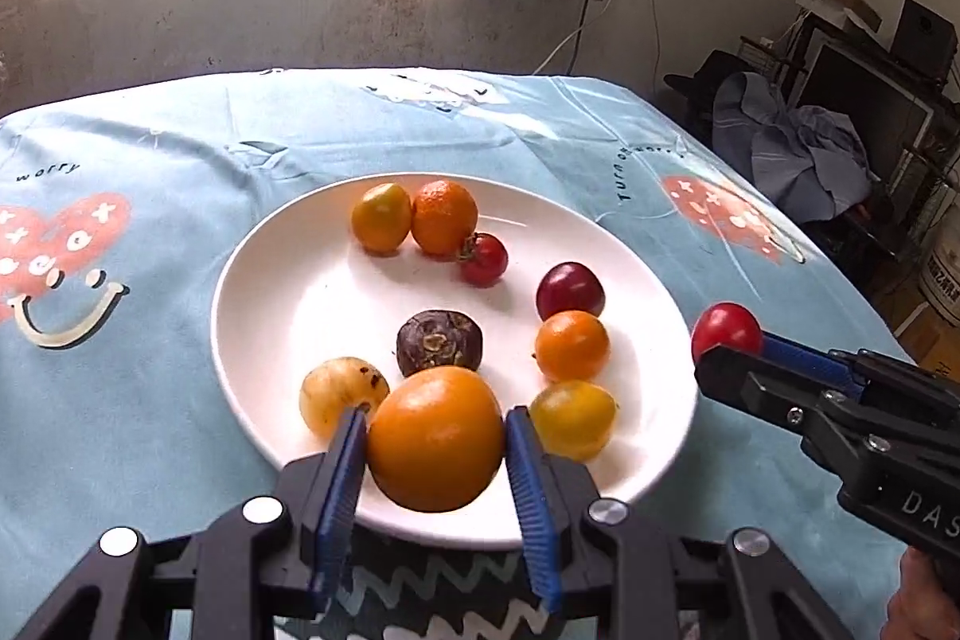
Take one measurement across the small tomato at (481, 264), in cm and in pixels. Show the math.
True span ≈ 3.2 cm
Edge pixels: (471, 285), (495, 237)
Apparent span = √((495 − 471)² + (285 − 237)²) = 54 px
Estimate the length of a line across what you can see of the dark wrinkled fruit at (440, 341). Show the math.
True span ≈ 4.1 cm
Edge pixels: (396, 345), (481, 338)
Apparent span = √((481 − 396)² + (345 − 338)²) = 85 px
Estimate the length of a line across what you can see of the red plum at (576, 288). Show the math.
True span ≈ 3.8 cm
Edge pixels: (536, 293), (603, 286)
Apparent span = √((603 − 536)² + (293 − 286)²) = 67 px
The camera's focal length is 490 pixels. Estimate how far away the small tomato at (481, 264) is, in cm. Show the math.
Depth = focal length × true span / apparent span = 490 × 3.2 / 54 = 29.0 cm
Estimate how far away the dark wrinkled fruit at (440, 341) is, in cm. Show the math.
Depth = focal length × true span / apparent span = 490 × 4.1 / 85 = 23.6 cm
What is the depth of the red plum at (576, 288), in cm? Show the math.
Depth = focal length × true span / apparent span = 490 × 3.8 / 67 = 27.8 cm
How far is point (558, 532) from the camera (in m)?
0.076
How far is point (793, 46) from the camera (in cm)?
107.9
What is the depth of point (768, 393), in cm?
11.9
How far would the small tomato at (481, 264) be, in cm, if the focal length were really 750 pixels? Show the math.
Depth = focal length × true span / apparent span = 750 × 3.2 / 54 = 44.4 cm
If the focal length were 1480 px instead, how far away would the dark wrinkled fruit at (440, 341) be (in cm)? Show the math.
Depth = focal length × true span / apparent span = 1480 × 4.1 / 85 = 71.4 cm
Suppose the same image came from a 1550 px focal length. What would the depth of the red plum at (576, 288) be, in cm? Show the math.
Depth = focal length × true span / apparent span = 1550 × 3.8 / 67 = 87.9 cm
